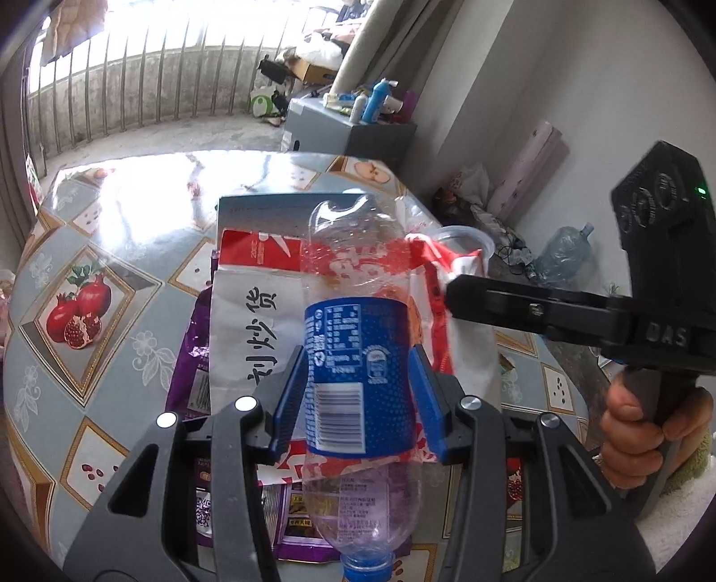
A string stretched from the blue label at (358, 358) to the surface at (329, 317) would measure 2.1 cm.
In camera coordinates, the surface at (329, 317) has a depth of 11.6 cm.
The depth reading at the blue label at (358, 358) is 10.9 cm.
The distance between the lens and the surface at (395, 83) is 86.0 cm.
